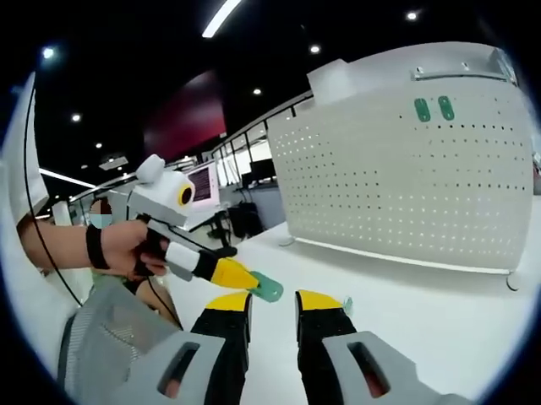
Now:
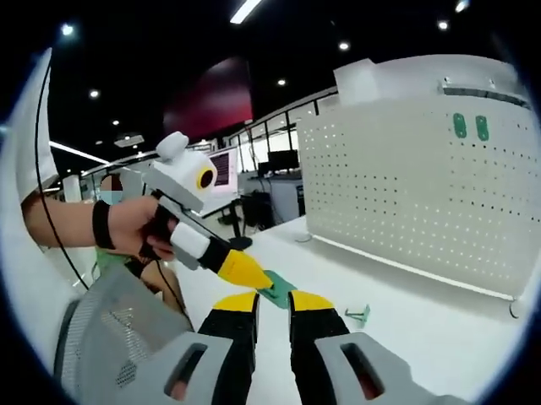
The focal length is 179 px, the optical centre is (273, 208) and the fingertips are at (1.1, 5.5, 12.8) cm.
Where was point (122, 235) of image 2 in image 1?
[115, 256]
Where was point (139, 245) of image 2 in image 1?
[133, 264]
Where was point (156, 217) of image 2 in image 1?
[148, 239]
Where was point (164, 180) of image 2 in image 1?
[148, 204]
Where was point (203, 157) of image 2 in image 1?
[181, 176]
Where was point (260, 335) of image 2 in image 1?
[253, 334]
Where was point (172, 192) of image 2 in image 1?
[160, 215]
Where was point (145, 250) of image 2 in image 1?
[139, 268]
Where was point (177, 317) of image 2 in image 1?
[171, 327]
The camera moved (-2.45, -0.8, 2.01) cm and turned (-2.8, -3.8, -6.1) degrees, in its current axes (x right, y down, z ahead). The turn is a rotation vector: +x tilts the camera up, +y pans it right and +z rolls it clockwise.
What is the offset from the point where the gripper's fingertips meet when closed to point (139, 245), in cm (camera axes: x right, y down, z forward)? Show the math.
Match in image 1: (133, 264)
Lens distortion: too large to triangulate
Depth by eye ~ 15.5 cm
Right of the camera ~ -14.8 cm
Down from the camera ~ 4.1 cm
From the fingertips = (right, down, depth) - fingertips = (-14.8, 4.1, 15.5) - (1.1, 5.5, 12.8) = (-15.9, -1.4, 2.7) cm
Between the fingers? no
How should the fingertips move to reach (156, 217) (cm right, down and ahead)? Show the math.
Match in image 1: (148, 239)
Lens distortion: too large to triangulate
Depth by eye ~ 15.0 cm
Right of the camera ~ -11.5 cm
Down from the camera ~ 0.9 cm
From the fingertips = (right, down, depth) - fingertips = (-11.5, 0.9, 15.0) - (1.1, 5.5, 12.8) = (-12.6, -4.6, 2.2) cm
Between the fingers? no
